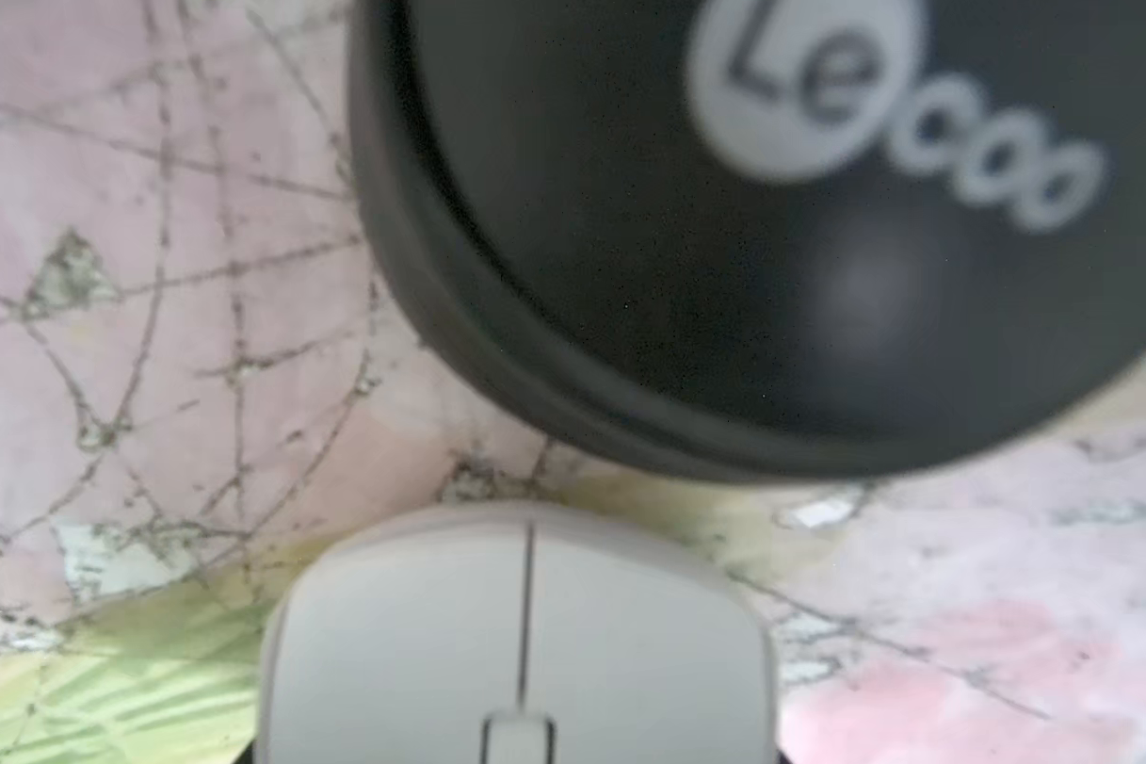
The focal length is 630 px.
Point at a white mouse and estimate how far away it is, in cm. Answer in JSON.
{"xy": [512, 760], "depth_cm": 6.3}
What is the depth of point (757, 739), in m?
0.065
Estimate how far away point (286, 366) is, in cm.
7.2
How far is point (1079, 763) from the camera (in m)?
0.105
